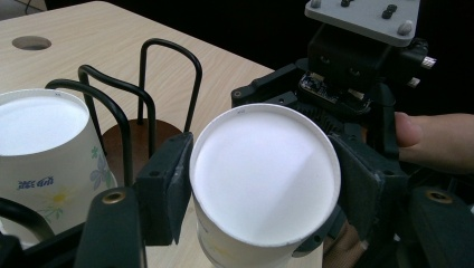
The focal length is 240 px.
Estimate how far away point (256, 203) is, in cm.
7.8
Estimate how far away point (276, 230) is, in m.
0.074
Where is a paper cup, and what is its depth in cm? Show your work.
Location: (265, 172)
Edges: (192, 185), (339, 185)
Size in the image = 339 − 192 = 147 px
Real size ≈ 4.8 cm
Depth = focal length × real size / size in the image = 240 × 4.8 / 147 = 7.8 cm
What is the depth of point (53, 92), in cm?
14.6
